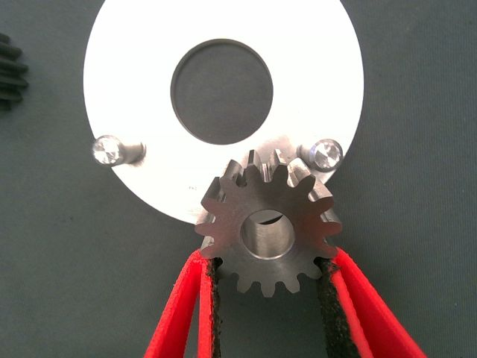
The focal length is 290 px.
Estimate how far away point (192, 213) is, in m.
0.15
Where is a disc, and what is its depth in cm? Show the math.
Location: (223, 45)
Edges: (86, 111), (360, 111)
Size in pixels = 360 - 86 = 274 px
True size ≈ 13.5 cm
Depth = focal length × true size / size in pixels = 290 × 13.5 / 274 = 14.3 cm
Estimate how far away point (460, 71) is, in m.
0.14
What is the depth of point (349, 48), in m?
0.13
